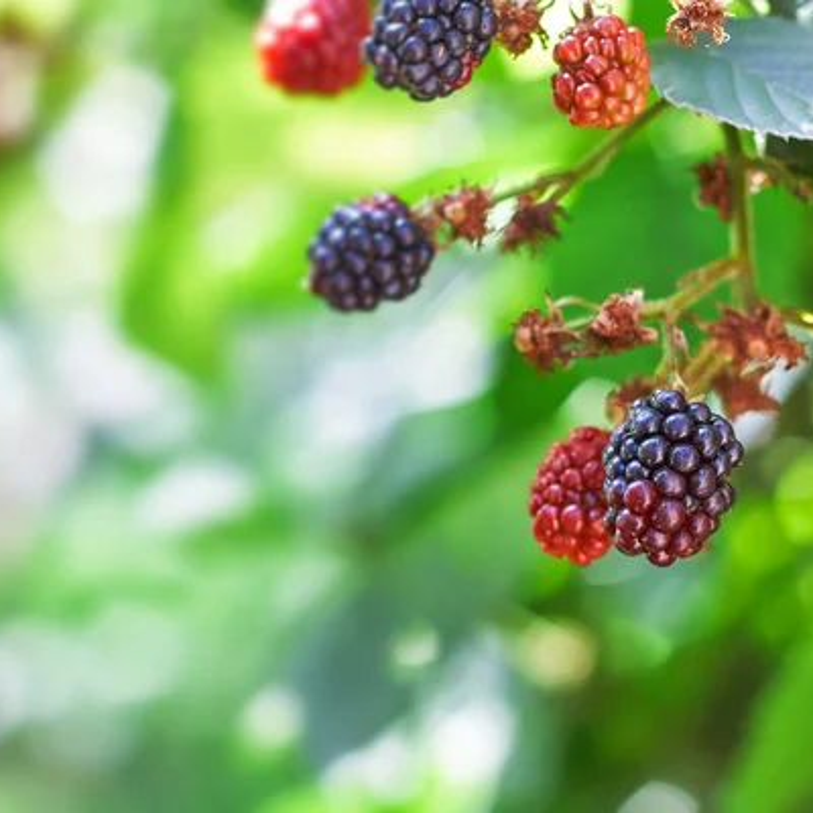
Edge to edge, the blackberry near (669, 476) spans 1.6 centimetres.
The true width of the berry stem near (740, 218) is 0.3 centimetres.
